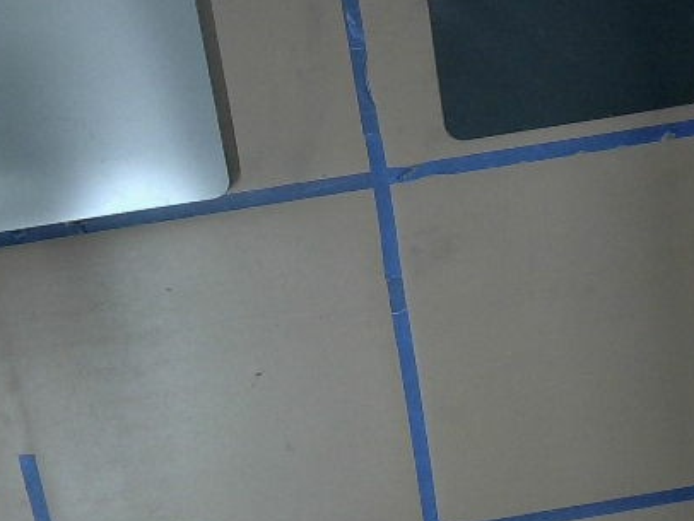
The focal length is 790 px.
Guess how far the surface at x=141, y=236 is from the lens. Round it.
48 cm
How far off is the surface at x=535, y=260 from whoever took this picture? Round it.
49 cm
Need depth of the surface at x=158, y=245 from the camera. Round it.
49 cm
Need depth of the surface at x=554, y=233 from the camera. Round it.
48 cm
